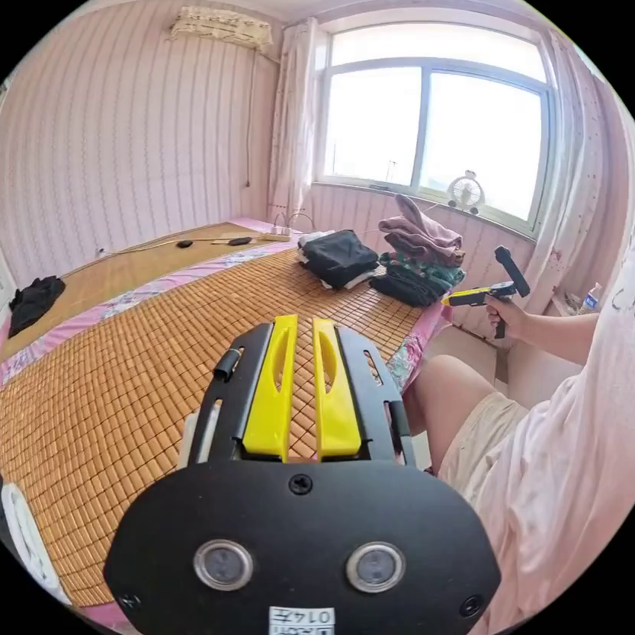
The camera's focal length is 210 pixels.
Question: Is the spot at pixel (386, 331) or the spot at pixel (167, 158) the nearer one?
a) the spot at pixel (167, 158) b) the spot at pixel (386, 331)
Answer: b)

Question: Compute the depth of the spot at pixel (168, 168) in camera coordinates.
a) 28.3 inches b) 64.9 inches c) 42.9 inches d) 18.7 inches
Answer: c)

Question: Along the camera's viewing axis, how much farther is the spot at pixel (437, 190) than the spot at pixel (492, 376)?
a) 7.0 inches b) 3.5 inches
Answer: a)

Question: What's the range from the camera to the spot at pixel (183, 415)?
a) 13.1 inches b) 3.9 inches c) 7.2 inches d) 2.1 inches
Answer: a)

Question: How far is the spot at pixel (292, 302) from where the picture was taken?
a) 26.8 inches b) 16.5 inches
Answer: a)

